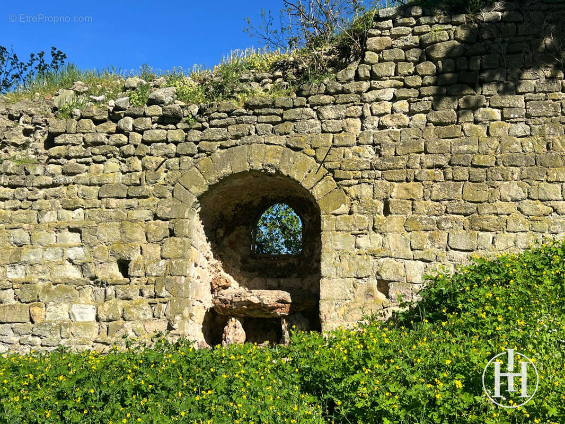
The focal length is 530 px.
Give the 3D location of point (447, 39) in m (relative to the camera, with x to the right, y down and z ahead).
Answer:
(2.05, -2.15, 6.62)

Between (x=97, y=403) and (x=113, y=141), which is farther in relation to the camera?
(x=113, y=141)

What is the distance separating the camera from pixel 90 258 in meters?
6.82

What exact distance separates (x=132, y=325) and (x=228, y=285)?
173 cm

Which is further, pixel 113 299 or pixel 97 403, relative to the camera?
pixel 113 299

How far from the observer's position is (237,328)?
7941mm

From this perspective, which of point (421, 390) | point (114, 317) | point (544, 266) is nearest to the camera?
point (421, 390)

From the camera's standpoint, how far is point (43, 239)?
22.8 ft

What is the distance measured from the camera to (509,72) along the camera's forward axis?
646 centimetres

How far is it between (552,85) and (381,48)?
2.09m

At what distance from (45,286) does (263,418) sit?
4.07m

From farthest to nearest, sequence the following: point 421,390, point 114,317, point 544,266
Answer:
point 114,317, point 544,266, point 421,390

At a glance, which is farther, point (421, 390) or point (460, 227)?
point (460, 227)

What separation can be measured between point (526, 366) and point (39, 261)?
227 inches

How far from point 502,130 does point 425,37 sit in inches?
59.7

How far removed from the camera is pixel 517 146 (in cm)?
629

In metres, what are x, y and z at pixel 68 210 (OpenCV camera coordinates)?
(-2.81, -0.02, 6.99)

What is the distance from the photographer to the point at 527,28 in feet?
21.2

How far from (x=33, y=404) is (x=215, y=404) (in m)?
1.63

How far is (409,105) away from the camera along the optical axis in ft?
21.7

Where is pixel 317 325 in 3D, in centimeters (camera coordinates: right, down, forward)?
(50, 164, 771)

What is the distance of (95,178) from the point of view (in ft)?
23.1

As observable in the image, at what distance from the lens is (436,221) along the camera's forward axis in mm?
6316
